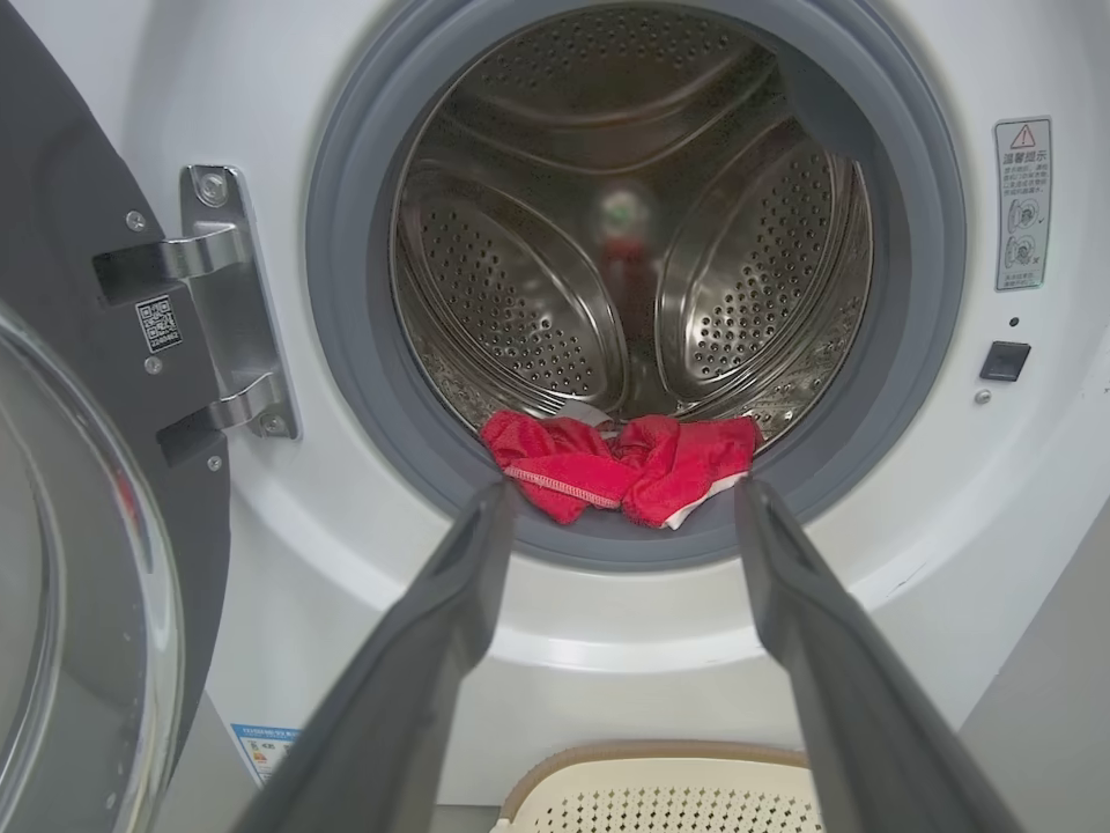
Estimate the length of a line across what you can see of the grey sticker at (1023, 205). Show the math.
True span ≈ 8.1 cm
Opposite edges: (1023, 119), (1024, 288)
Apparent span = √((1024 − 1023)² + (288 − 119)²) = 169 px
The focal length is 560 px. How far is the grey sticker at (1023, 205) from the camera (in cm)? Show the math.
Depth = focal length × true span ÷ apparent span = 560 × 8.1 ÷ 169 = 26.8 cm
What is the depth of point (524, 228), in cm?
61.5
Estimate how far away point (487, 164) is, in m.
0.58
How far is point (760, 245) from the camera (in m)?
0.61
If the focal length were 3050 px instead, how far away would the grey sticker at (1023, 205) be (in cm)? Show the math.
Depth = focal length × true span ÷ apparent span = 3050 × 8.1 ÷ 169 = 146.2 cm
